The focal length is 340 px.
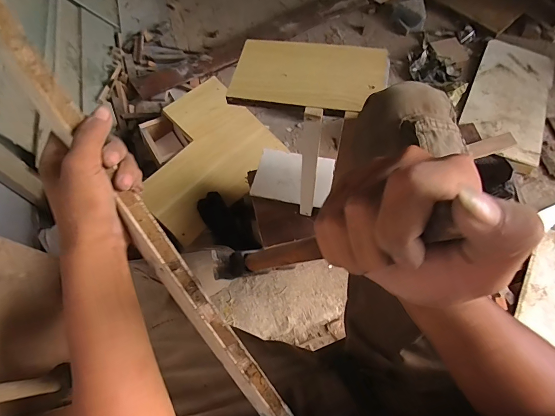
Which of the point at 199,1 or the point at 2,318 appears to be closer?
the point at 2,318

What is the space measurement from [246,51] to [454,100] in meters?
0.931

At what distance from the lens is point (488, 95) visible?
4.038 ft

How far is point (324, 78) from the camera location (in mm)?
561

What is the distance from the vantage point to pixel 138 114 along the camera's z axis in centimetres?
125.9

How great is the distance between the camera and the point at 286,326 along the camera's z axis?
3.059 ft

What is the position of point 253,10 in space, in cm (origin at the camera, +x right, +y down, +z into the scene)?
(-10.7, -89.3, 152.7)

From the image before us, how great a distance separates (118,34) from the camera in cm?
149.4

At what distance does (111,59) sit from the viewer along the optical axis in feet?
4.592

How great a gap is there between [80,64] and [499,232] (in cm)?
149.6

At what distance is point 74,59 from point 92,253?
128.8 centimetres

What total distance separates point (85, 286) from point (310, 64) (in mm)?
487

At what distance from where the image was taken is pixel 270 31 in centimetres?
139.4

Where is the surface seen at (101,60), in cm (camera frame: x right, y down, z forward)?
(-70.7, -59.3, 135.6)

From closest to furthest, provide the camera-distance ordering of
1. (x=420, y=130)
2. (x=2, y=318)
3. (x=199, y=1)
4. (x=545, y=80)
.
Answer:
(x=420, y=130), (x=2, y=318), (x=545, y=80), (x=199, y=1)

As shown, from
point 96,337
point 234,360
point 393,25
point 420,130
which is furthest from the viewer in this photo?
point 393,25

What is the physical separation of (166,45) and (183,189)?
819mm

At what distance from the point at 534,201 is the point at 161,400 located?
122.7 centimetres

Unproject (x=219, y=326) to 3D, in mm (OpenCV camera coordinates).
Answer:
(-56, 113, 324)

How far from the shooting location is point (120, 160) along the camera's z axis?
293mm

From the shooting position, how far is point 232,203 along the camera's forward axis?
1033 millimetres

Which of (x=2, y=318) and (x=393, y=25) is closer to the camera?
(x=2, y=318)

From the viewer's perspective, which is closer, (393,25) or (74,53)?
(74,53)
